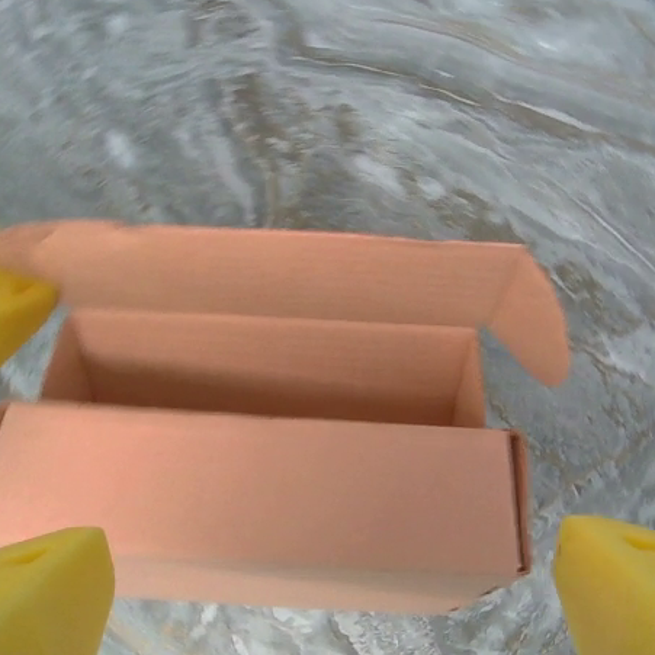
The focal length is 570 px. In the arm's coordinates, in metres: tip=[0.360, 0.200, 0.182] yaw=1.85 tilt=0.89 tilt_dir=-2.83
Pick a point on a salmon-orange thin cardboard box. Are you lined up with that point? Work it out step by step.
Salmon-orange thin cardboard box: pixel (321, 484)
Spot straight below the gripper: (342, 567)
Error right in the image ~ -0.004 m
Error up in the image ~ 0.021 m
Image right, in the arm's axes = (cos(yaw), sin(yaw)) = (cos(1.85), sin(1.85)) = (-0.276, 0.961)
Image up, in the arm's axes = (-sin(yaw), cos(yaw)) = (-0.961, -0.276)
Move = error right * image right + error up * image up = -0.004 * (-0.276, 0.961) + 0.021 * (-0.961, -0.276) = (-0.019, -0.010) m
Target = tip + move = (0.360, 0.200) + (-0.019, -0.010) = (0.341, 0.190) m
Length of the move = sqrt((-0.019)**2 + (-0.010)**2) = 0.021 m
Lined up (within 0.02 m)? 0.021 >= 0.02, so no
